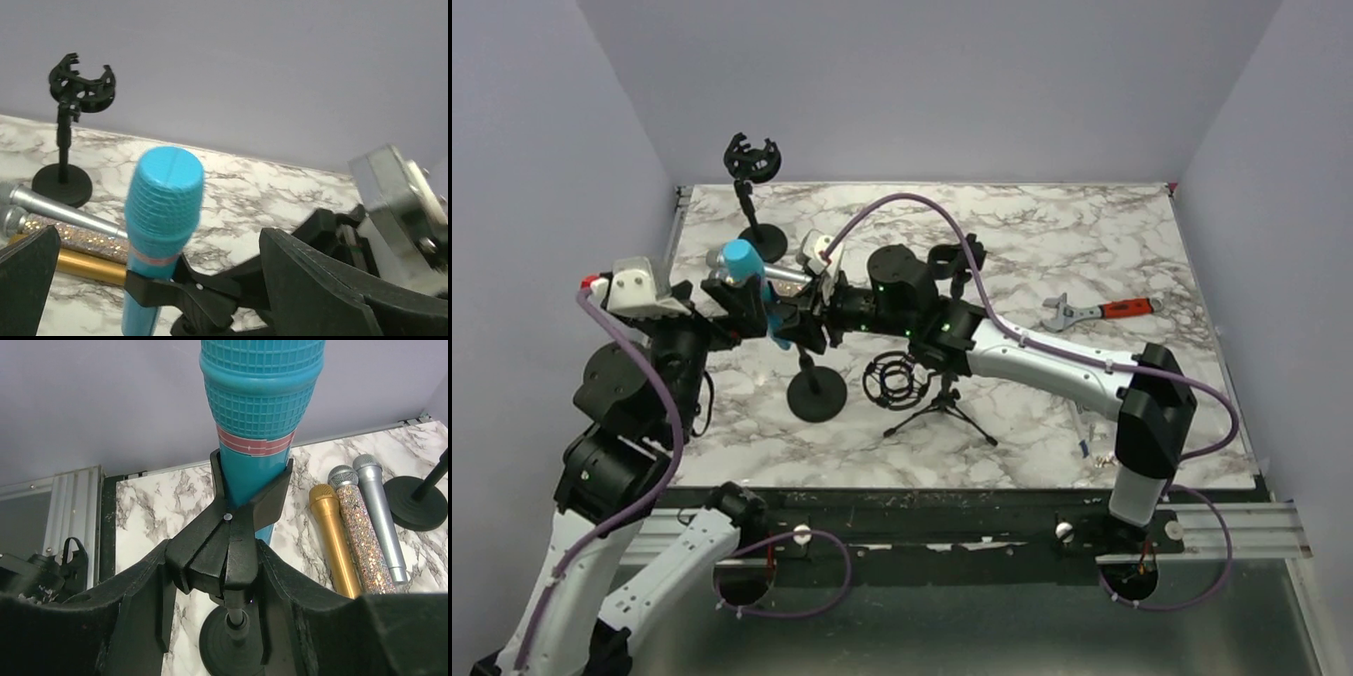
**I need the distance from the fingertips to the blue microphone @ (163, 212).
(A) 3.8 centimetres (B) 8.2 centimetres**
A

